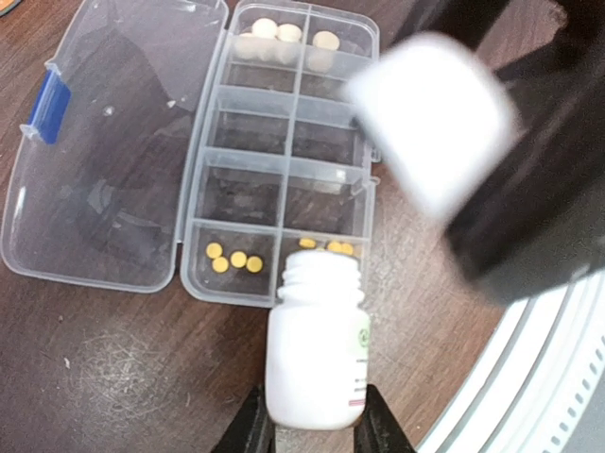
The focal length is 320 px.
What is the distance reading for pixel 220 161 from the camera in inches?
4.71

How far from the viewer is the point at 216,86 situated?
120mm

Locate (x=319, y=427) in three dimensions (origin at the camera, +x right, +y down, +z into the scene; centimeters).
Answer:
(0.2, 4.7, 6.9)

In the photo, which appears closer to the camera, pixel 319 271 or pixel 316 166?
pixel 319 271

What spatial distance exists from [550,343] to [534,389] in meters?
0.03

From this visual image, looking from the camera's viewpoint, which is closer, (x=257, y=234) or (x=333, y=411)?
(x=333, y=411)

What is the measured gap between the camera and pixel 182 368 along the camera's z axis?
0.11m

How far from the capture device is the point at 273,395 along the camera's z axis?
0.243 ft

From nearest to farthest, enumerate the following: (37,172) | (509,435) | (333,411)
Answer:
(333,411)
(37,172)
(509,435)

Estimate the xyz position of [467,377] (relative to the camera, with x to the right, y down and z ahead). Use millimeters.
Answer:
(77, 69, 133)

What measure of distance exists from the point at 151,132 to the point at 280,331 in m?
0.10

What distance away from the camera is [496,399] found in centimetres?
13.4

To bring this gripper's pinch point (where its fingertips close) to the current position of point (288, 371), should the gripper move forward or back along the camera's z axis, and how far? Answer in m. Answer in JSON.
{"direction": "back", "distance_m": 0.019}

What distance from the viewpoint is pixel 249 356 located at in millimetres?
117

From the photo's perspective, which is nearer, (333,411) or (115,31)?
(333,411)

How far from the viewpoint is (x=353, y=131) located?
0.433 ft

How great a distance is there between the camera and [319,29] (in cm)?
13.0

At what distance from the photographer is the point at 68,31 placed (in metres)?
0.11

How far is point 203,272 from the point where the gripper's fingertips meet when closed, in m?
0.06

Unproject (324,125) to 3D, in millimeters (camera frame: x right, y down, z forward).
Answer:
(6, -47, 129)

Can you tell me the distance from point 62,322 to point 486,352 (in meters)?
0.20

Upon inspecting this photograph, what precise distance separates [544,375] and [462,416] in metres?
0.06

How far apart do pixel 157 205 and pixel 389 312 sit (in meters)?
0.10

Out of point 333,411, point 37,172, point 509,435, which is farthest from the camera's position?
point 509,435

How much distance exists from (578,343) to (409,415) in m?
0.13

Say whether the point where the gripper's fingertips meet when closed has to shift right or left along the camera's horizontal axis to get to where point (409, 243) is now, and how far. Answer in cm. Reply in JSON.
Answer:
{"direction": "right", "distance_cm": 4.2}

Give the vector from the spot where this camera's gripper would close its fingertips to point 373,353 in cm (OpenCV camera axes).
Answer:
(2.6, -0.4, 3.3)
